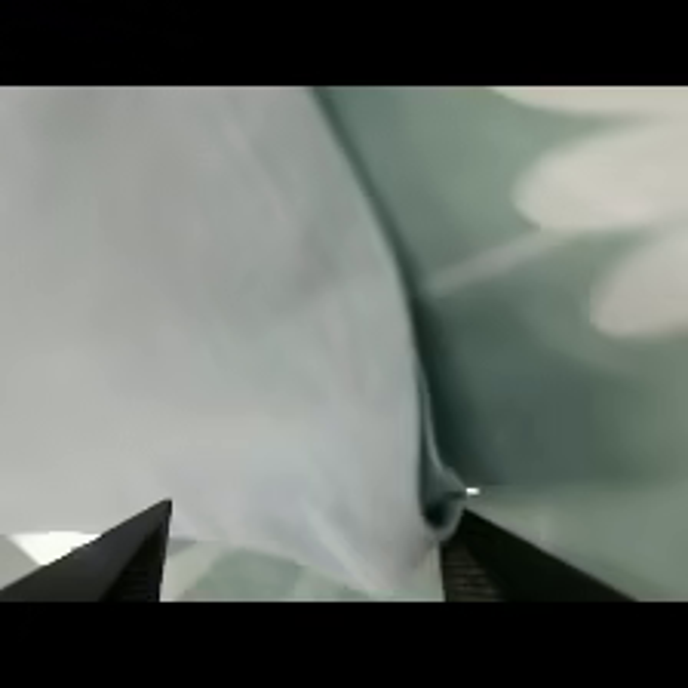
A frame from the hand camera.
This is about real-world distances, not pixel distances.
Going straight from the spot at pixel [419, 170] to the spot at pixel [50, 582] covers 10.6 centimeters.
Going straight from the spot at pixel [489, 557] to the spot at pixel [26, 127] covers 15.2 centimeters.
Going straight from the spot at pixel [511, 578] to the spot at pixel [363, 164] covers 9.0 centimeters.
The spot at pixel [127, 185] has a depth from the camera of 17.3 centimeters.
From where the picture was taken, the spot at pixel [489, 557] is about 15.8 centimeters away.
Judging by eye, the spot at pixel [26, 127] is 17.6 centimeters from the camera.
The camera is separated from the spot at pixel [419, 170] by 12.9 centimeters.
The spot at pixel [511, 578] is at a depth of 14.7 centimeters.
